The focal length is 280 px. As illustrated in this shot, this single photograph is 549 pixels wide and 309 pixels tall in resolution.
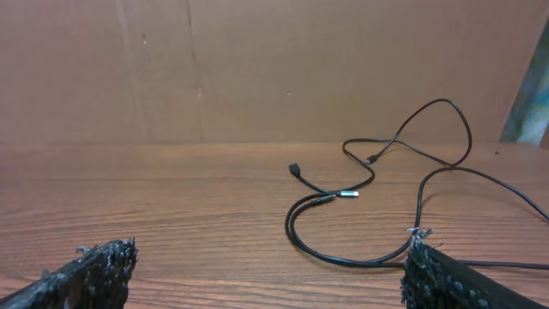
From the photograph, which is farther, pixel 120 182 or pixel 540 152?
pixel 540 152

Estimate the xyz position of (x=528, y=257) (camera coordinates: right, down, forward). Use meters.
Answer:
(0.297, 0.120, 0.319)

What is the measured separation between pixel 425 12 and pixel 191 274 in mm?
580

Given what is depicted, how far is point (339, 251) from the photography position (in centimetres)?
33.3

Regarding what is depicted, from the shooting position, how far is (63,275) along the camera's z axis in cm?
6.5

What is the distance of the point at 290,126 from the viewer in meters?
0.62

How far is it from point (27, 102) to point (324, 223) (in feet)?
2.29

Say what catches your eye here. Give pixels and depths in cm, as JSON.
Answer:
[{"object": "brown cardboard wall", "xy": [274, 69], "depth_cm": 56.8}]

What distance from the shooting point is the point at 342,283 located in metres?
0.29

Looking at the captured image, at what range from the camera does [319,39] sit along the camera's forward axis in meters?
0.54

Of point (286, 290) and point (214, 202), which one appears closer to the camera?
point (286, 290)

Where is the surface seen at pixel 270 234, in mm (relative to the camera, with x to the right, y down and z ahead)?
(-2, 106, 362)

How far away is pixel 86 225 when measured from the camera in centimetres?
38.7

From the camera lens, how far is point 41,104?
2.039 ft

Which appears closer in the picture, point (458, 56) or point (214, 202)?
point (214, 202)

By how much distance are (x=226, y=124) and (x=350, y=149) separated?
276 millimetres

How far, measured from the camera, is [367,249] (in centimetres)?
33.5

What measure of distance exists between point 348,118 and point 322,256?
1.183 ft
